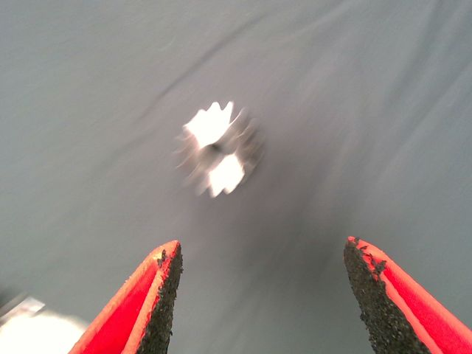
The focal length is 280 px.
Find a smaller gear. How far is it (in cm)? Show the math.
Pixel: (220, 151)
Edges: (186, 181), (248, 119)
Size in the image = √((248 − 186)² + (181 − 119)²) = 88 px
Physical size ≈ 6.5 cm
Distance from the camera = focal length × physical size / size in the image = 280 × 6.5 / 88 = 20.7 cm
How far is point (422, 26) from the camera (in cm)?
19.7
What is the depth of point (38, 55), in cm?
18.6
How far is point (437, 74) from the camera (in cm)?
20.2
